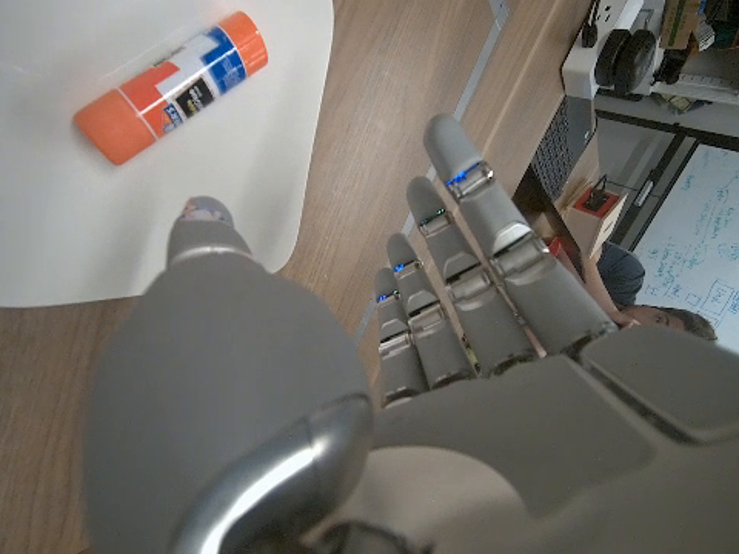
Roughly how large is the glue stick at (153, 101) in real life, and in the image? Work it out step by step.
Physical span ~ 10.0 cm
Opposite edges: (93, 141), (259, 33)
Span in pixels = sqrt((259 - 93)**2 + (141 - 33)**2) = 198 px
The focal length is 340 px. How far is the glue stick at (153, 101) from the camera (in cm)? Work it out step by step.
Distance from the camera = focal length * physical span / span in pixels = 340 * 10.0 / 198 = 17.2 cm
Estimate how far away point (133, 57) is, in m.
0.181
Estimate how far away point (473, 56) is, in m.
0.381
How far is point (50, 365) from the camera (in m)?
0.225
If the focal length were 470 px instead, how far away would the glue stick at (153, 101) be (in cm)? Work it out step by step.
Distance from the camera = focal length * physical span / span in pixels = 470 * 10.0 / 198 = 23.7 cm
